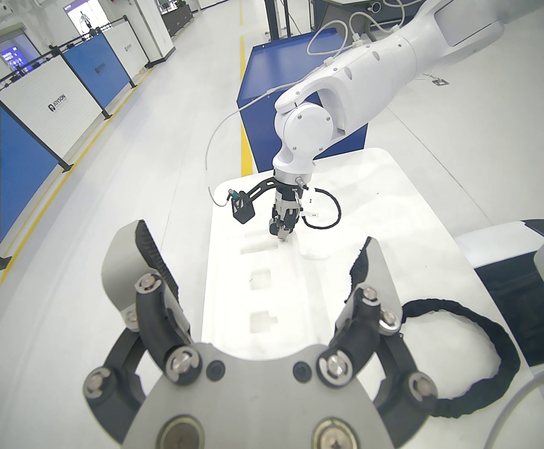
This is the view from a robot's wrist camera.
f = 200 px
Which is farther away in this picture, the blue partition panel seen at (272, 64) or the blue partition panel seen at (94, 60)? the blue partition panel seen at (94, 60)
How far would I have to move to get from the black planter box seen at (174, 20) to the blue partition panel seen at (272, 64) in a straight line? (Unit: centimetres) about 707.1 cm
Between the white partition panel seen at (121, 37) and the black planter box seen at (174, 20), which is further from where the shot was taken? the black planter box
